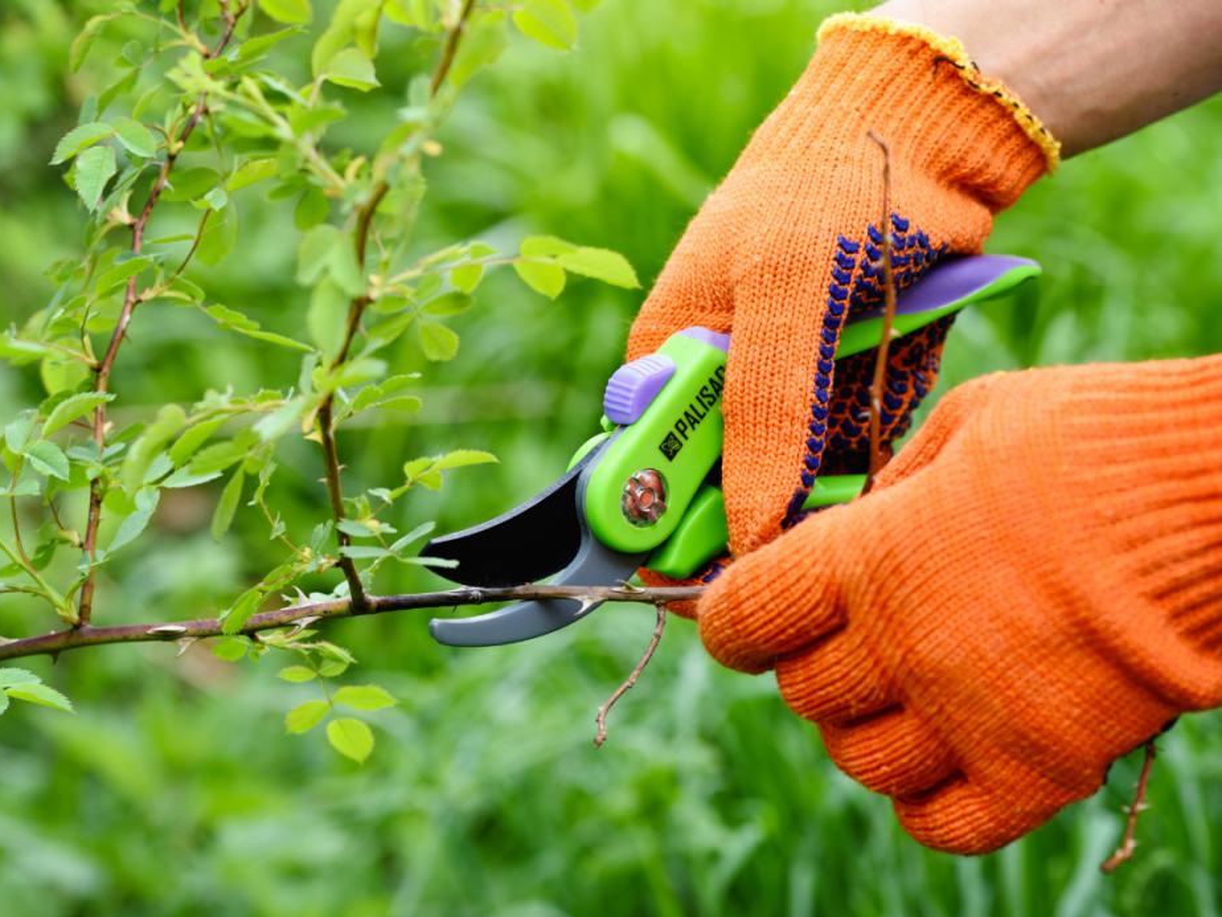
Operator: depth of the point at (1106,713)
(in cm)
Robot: 45.5 centimetres.
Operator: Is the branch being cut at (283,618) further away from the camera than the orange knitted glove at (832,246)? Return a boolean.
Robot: False
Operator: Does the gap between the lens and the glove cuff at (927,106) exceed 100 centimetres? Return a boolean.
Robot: False
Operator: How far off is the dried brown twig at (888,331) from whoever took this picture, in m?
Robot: 0.457 metres.
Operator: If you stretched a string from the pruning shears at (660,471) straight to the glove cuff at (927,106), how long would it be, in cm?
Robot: 14.8 centimetres.
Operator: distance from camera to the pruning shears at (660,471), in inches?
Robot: 19.6 inches.
